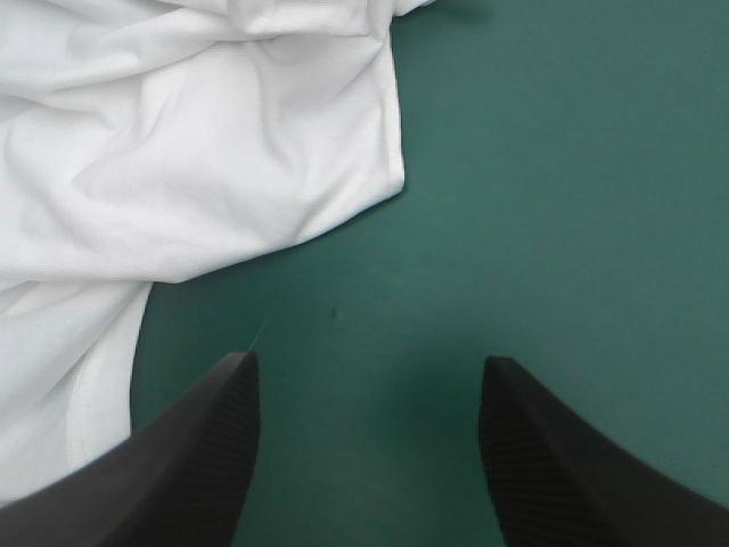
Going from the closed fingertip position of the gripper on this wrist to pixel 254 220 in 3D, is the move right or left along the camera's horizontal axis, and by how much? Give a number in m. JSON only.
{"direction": "left", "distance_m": 0.055}

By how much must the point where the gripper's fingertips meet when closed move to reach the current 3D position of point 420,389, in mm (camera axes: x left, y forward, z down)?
(-25, 132, 32)

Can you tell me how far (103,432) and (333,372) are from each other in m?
0.117

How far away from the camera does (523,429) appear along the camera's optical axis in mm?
94

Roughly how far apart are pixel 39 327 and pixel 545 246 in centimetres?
25.3

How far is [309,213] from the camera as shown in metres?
0.279

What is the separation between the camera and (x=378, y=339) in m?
0.263

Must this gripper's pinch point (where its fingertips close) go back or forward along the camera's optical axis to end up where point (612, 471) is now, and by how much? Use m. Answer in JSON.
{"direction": "back", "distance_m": 0.045}

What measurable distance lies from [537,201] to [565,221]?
0.016 m

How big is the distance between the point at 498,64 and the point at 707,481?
206mm

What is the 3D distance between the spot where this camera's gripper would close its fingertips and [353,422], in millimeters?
143

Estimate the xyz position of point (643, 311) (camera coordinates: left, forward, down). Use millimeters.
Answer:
(-122, 247, 28)

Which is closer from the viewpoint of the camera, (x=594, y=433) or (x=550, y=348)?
(x=594, y=433)

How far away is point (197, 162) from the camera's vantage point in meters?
0.271

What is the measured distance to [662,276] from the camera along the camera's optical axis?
24.8cm

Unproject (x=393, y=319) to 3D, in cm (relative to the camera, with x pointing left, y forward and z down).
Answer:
(-1.4, 26.4, 3.4)

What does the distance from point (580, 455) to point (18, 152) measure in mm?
302

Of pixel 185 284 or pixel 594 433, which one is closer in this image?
pixel 594 433

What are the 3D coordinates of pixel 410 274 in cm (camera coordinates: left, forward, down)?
(-2.3, 26.7, 1.3)

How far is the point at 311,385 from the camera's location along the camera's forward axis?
10.36 inches

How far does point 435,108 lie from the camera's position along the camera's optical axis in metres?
0.283

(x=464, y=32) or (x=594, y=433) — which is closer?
(x=594, y=433)

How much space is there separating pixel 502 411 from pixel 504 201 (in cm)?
17.5

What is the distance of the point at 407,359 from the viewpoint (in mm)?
258

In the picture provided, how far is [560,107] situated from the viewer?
27.2 cm
